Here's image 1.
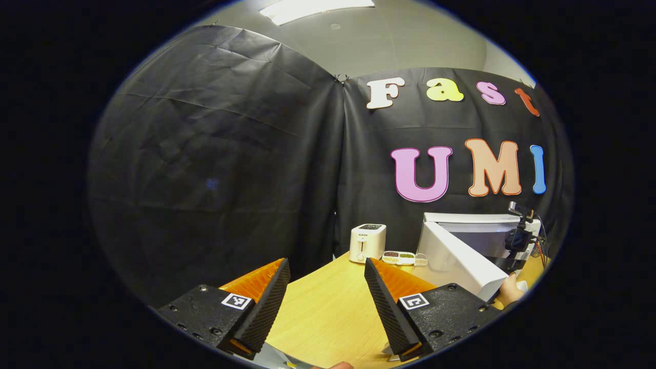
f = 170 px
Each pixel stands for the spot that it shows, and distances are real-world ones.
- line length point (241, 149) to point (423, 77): 112 cm.
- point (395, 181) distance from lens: 76 cm.
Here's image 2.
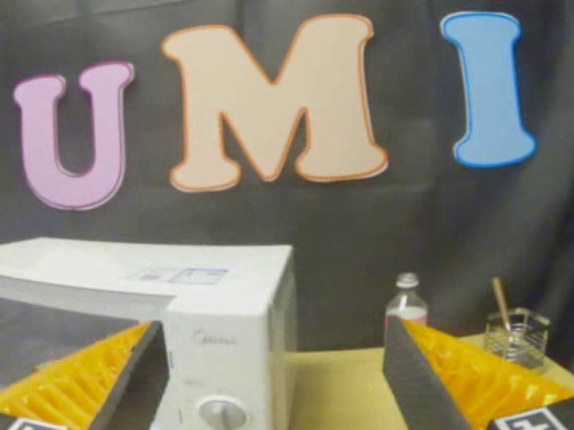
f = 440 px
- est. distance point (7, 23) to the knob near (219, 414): 94 cm.
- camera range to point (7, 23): 70 cm.
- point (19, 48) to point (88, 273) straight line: 65 cm.
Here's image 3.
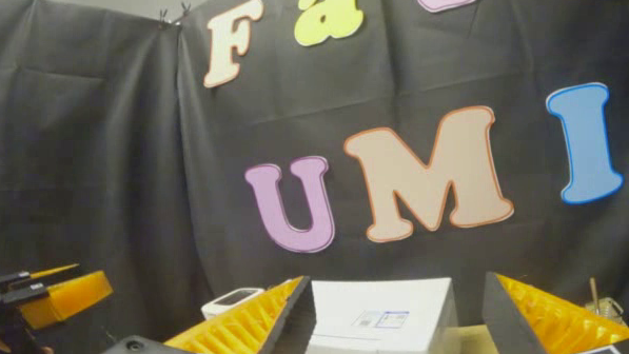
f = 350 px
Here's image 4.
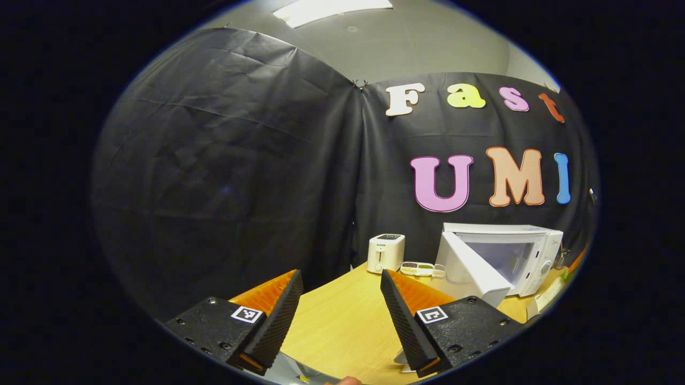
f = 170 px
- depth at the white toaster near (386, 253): 58 cm.
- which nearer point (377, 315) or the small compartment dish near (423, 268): Point (377, 315).
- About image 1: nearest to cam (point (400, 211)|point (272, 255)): Point (272, 255).
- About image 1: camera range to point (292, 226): 64 cm.
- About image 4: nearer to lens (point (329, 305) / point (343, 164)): Point (329, 305).
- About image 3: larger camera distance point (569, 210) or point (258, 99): Point (258, 99).
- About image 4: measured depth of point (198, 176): 35 cm.
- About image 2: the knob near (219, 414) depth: 32 cm.
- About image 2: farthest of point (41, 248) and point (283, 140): Point (283, 140).
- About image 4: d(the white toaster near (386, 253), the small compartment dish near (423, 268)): 20 cm.
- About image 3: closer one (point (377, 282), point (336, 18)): Point (377, 282).
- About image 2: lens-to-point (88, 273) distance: 40 cm.
